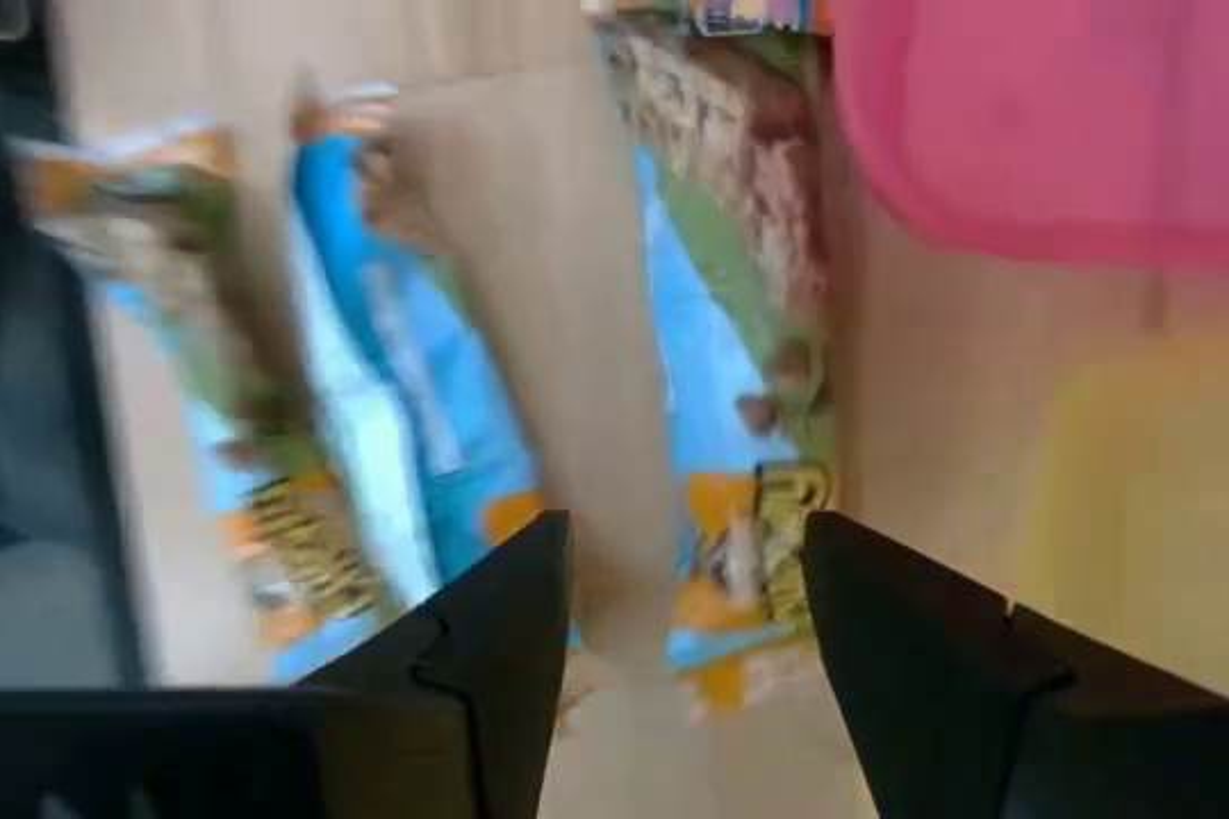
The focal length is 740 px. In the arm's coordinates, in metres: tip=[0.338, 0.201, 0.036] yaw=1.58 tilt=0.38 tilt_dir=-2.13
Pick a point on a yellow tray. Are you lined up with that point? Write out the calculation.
Yellow tray: pixel (1180, 558)
Going straight down, the gripper lands at: (724, 492)
Offset right in the picture ~ 0.079 m
Offset up in the picture ~ -0.011 m
Picture right, in the arm's axes = (cos(yaw), sin(yaw)) = (cos(1.58), sin(1.58)) = (-0.009, 1.000)
Picture up, in the arm's axes = (-sin(yaw), cos(yaw)) = (-1.000, -0.009)
Move = offset right * picture right + offset up * picture up = 0.079 * (-0.009, 1.000) + (-0.011) * (-1.000, -0.009) = (0.010, 0.079) m
New position = tip + move = (0.338, 0.201) + (0.010, 0.079) = (0.348, 0.280) m
Length of the move = sqrt(0.010**2 + 0.079**2) = 0.080 m
Lined up (within 0.02 m)? 0.080 >= 0.02, so no
